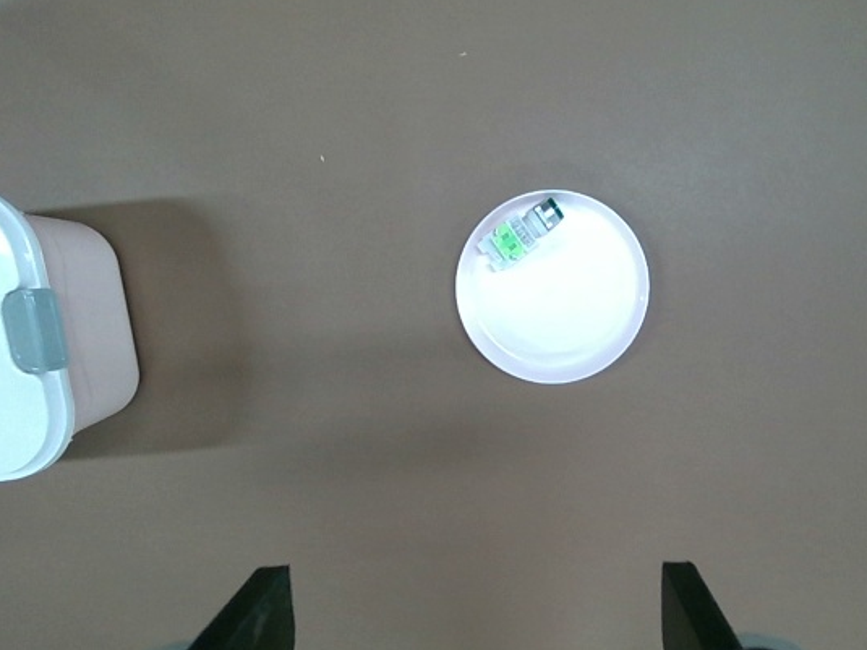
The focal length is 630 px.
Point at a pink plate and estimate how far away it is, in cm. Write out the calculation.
Location: (566, 321)
Edge pixels: (484, 218), (622, 356)
Size in pixels = sqrt((622 - 484)**2 + (356 - 218)**2) = 195 px
Real size ~ 18.6 cm
Depth = focal length * real size / size in pixels = 630 * 18.6 / 195 = 60.1 cm
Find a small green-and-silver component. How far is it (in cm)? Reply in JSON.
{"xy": [522, 232], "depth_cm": 58.1}
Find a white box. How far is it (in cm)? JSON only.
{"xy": [47, 346], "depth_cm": 48.8}
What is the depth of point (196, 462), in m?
0.660
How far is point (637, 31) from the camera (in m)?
0.575
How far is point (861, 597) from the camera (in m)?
0.650
